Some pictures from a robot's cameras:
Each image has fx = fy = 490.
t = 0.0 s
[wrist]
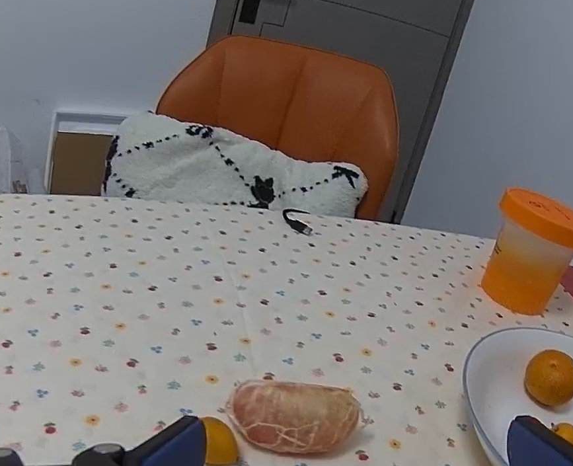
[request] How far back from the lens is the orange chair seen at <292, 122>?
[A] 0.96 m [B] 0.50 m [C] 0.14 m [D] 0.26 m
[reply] [A] 0.96 m
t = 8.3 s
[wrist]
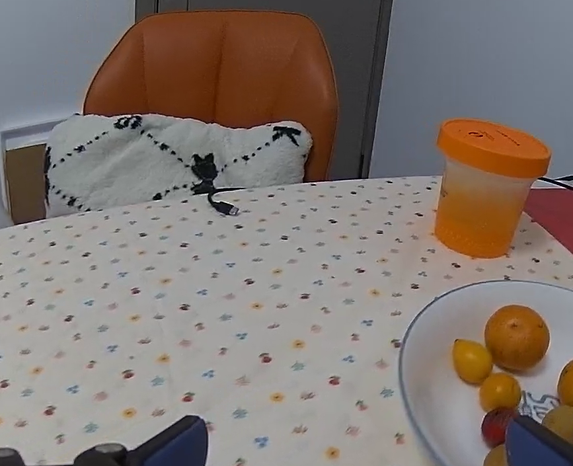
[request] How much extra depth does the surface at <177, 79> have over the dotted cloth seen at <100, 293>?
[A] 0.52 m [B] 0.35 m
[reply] [A] 0.52 m
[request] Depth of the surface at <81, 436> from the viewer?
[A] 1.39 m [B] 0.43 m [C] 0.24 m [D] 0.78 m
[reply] [C] 0.24 m
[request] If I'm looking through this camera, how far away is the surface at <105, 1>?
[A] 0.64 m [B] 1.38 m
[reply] [B] 1.38 m
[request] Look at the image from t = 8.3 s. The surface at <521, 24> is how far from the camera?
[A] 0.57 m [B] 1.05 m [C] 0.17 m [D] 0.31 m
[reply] [B] 1.05 m
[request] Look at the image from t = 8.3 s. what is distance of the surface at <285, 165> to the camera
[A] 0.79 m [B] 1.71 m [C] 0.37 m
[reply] [A] 0.79 m
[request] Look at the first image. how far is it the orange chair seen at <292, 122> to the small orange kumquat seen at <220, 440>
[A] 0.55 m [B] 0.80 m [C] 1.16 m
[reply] [B] 0.80 m
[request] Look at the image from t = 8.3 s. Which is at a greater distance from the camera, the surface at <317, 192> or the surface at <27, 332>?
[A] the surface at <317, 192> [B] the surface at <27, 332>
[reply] [A] the surface at <317, 192>
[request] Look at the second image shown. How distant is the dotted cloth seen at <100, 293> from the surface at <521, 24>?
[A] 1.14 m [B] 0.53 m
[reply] [A] 1.14 m
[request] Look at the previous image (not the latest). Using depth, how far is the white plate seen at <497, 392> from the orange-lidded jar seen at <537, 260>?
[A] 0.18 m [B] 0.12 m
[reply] [A] 0.18 m
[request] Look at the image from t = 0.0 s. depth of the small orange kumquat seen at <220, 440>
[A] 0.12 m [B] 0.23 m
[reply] [B] 0.23 m
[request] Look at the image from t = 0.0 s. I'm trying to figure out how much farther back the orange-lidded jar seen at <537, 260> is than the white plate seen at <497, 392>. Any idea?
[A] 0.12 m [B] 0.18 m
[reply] [A] 0.12 m
